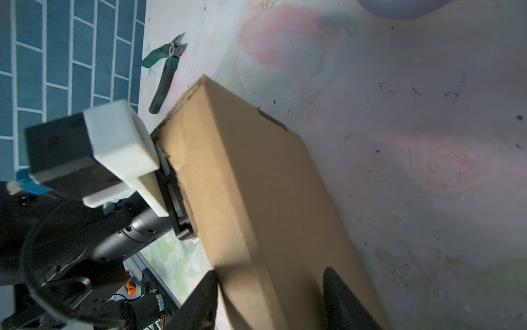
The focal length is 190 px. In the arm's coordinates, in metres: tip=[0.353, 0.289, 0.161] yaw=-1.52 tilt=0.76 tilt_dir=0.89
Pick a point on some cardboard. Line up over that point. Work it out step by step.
Cardboard: at (268, 269)
Spot straight below the gripper: (267, 276)
Gap right in the image: about 0.010 m
Gap up in the image: about 0.012 m
Image right, in the arm's axes = (cos(yaw), sin(yaw)) = (cos(-1.52), sin(-1.52)) = (0.051, -0.999)
Image up, in the arm's axes = (-sin(yaw), cos(yaw)) = (0.999, 0.051)
Move = gap right * image right + gap up * image up = 0.010 * (0.051, -0.999) + 0.012 * (0.999, 0.051) = (0.012, -0.009) m
Target = tip + move = (0.353, 0.289) + (0.012, -0.009) = (0.365, 0.280) m
Length of the move = sqrt(0.012^2 + (-0.009)^2) = 0.015 m
Lined up to begin with (within 0.02 m)? 0.015 < 0.02, so yes
